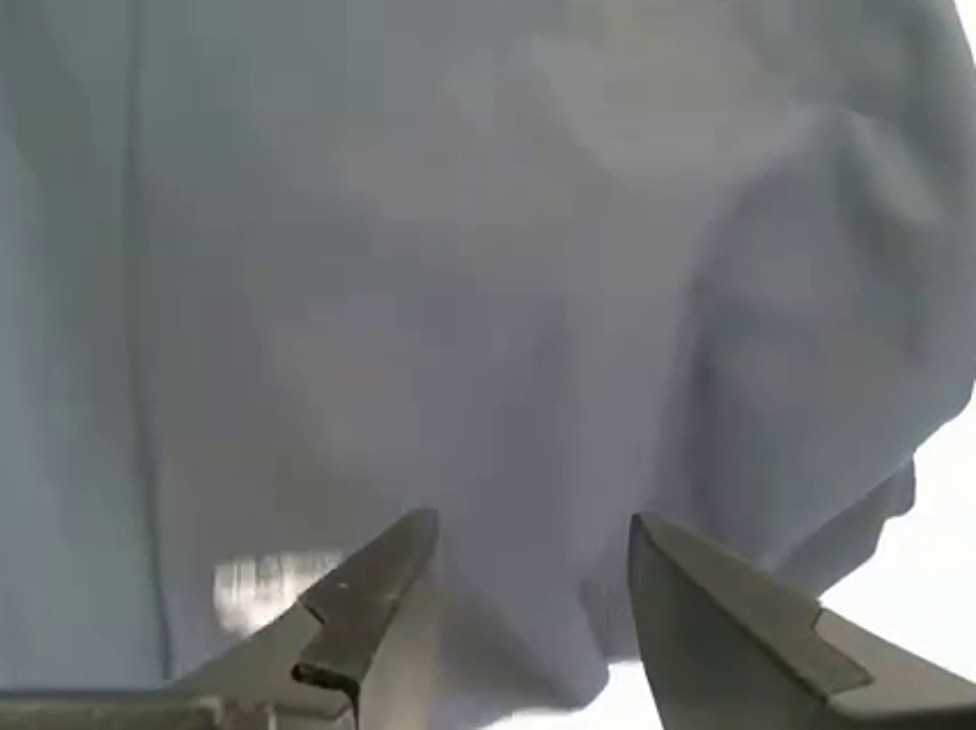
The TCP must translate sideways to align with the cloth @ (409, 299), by 2.4 cm left.
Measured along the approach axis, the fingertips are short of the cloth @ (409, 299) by 10.2 cm.
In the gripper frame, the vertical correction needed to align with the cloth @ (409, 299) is 1.5 cm up.
